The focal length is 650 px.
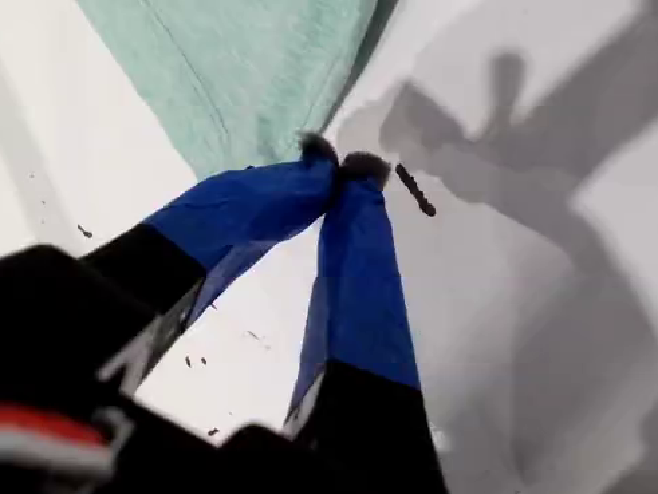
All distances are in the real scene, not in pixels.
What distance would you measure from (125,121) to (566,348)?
6.72 inches

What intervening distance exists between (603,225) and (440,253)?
0.05 meters

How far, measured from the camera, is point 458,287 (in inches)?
7.61

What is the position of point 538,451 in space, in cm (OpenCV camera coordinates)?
(6.1, 6.0, 19.4)

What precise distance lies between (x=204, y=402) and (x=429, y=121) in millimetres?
156

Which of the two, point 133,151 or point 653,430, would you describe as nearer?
point 653,430

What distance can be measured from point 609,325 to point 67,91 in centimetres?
21.3

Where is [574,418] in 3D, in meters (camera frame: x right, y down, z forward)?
(0.068, 0.048, 0.184)

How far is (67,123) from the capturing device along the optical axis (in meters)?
0.27

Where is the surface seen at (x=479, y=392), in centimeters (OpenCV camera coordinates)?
(4.5, 4.4, 20.0)

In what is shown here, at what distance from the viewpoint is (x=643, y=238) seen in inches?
6.27

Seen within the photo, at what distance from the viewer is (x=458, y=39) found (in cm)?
17.0

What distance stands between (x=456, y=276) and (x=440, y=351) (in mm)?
26

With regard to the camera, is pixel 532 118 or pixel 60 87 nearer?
pixel 532 118

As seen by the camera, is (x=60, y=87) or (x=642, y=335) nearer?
(x=642, y=335)

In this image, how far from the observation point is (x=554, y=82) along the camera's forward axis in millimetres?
160

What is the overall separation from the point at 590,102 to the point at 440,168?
0.143 ft

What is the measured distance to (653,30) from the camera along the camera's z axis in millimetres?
145

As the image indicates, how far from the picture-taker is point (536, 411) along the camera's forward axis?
19.1 cm

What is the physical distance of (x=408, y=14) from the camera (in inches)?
6.97

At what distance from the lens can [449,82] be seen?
175 mm
